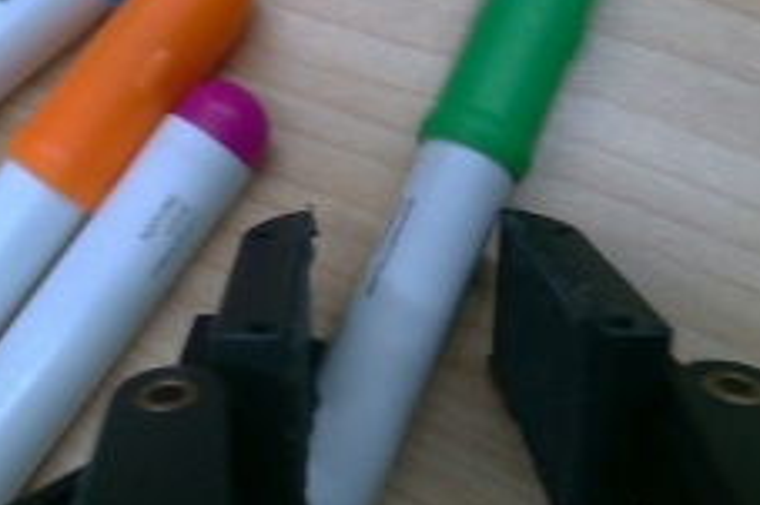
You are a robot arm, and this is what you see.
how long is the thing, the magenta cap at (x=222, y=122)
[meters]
0.013 meters.

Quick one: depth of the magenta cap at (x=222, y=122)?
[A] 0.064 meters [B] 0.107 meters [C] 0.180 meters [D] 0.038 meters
B

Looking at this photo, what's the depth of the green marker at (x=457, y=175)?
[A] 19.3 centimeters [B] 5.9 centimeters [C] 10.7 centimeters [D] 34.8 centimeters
C

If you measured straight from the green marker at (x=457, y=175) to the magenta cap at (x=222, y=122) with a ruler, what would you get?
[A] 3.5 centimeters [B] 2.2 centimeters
A

